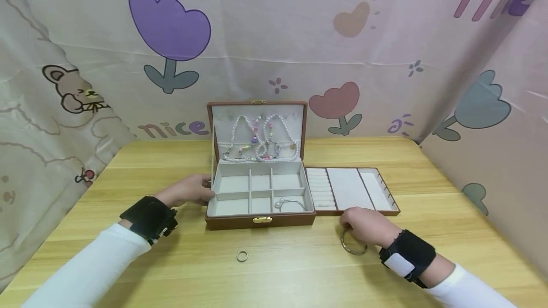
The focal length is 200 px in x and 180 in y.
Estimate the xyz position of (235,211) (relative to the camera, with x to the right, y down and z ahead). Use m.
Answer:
(-0.103, 0.153, 0.469)

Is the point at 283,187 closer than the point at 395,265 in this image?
No

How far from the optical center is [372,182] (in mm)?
543

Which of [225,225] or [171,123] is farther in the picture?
[171,123]

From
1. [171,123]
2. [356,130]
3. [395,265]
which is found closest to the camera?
[395,265]

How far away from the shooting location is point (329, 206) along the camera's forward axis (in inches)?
18.66

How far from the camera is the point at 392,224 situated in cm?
35.8

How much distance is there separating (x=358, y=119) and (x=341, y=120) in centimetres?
5.6

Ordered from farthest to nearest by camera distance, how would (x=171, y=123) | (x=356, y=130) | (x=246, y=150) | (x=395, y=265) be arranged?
(x=356, y=130)
(x=171, y=123)
(x=246, y=150)
(x=395, y=265)

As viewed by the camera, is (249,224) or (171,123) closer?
(249,224)

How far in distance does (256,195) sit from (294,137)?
0.629 ft

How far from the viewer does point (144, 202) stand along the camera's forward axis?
1.041 feet

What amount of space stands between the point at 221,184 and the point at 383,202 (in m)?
0.416

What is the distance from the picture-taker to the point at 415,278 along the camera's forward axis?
0.298 metres

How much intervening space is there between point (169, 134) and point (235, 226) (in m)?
0.417

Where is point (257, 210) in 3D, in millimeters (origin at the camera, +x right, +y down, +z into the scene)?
(-53, 152, 473)

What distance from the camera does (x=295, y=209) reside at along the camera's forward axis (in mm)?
479

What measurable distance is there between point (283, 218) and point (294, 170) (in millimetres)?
173

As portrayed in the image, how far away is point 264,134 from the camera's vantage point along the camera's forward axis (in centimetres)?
50.6

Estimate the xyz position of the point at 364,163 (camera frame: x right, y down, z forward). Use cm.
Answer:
(26.0, 3.5, 60.5)

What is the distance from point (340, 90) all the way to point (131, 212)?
22.14 inches

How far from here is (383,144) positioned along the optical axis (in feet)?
2.290

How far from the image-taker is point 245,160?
0.525 meters
